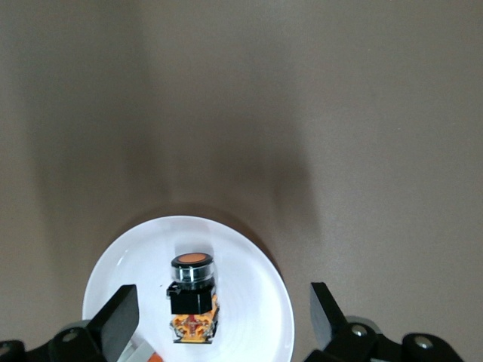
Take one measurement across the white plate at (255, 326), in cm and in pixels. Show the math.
Physical size ≈ 17.4 cm
Edges: (86, 288), (284, 288)
Apparent size = 284 - 86 = 198 px
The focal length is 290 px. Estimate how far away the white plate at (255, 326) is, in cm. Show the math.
Depth = focal length · physical size / apparent size = 290 · 17.4 / 198 = 25.5 cm
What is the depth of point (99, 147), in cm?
27.2
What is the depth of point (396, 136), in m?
0.238
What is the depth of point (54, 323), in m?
0.280
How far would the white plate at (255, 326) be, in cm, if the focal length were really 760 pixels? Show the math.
Depth = focal length · physical size / apparent size = 760 · 17.4 / 198 = 66.8 cm
